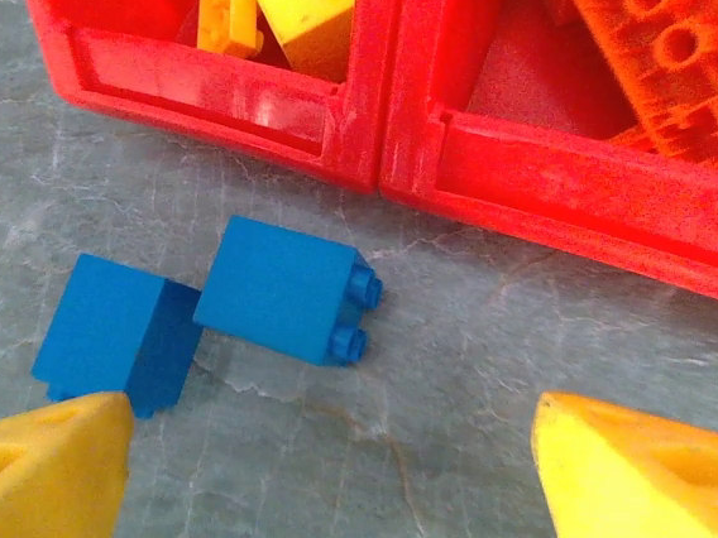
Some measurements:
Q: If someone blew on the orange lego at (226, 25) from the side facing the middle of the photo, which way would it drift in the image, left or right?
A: left
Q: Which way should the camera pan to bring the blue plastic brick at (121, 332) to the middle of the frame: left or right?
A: left
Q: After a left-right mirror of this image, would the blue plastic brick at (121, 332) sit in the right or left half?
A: right
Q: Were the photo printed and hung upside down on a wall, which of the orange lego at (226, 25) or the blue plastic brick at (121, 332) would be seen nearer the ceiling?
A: the blue plastic brick
